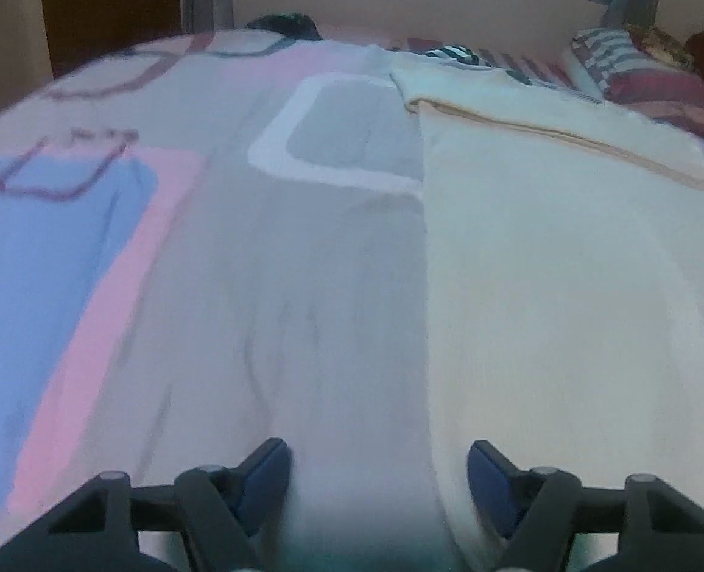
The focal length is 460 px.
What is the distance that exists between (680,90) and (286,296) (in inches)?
64.70

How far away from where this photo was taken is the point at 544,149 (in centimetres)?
34.1

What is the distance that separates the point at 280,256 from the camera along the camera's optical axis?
0.214 meters

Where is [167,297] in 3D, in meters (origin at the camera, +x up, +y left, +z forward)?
(-0.003, 0.082, 0.189)

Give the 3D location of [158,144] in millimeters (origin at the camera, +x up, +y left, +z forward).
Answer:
(103, 137, 290)

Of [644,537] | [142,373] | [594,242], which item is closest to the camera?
[644,537]

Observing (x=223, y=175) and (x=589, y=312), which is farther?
(x=223, y=175)

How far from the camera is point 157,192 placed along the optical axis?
9.71 inches

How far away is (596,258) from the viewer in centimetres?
23.8

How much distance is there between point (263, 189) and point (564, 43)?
2.057 metres

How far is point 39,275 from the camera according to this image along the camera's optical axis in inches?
7.52

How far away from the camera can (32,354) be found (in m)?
0.158

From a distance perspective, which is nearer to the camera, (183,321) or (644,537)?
(644,537)

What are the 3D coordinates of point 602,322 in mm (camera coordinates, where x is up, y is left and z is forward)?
(-15, -123, 198)

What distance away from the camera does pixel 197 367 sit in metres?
0.165

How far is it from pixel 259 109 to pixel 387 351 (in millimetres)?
255

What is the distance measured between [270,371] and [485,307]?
99 mm

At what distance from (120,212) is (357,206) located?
0.443 feet

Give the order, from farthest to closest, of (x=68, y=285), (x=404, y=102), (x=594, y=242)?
(x=404, y=102)
(x=594, y=242)
(x=68, y=285)

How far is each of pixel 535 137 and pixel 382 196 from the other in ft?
0.628

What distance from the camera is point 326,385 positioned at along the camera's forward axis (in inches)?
6.42

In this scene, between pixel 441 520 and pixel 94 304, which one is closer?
pixel 441 520

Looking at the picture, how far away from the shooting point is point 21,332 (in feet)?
0.542
